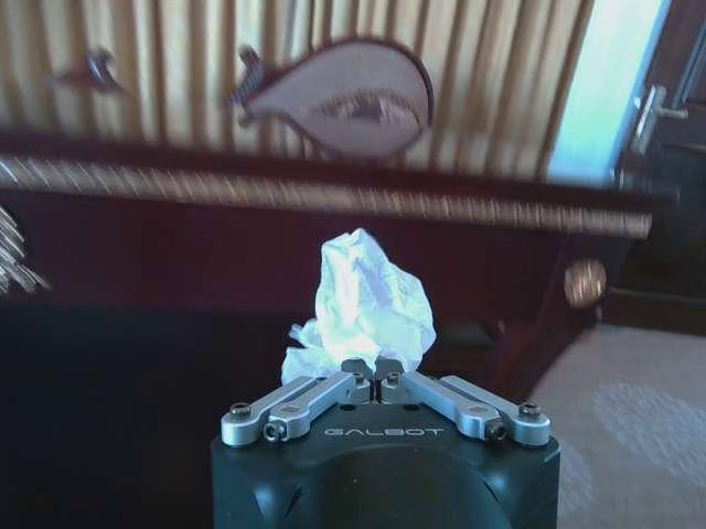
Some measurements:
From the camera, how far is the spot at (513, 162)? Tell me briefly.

It's roughly 44 cm from the lens.

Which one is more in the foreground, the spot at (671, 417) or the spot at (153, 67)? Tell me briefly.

the spot at (671, 417)

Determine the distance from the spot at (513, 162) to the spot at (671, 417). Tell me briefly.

141 cm or so.

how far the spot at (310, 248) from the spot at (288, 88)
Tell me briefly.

About 159 cm apart.

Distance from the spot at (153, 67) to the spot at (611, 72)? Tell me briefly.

Around 214 cm, point to point.

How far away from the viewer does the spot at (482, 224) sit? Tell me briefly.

Roughly 38 cm.

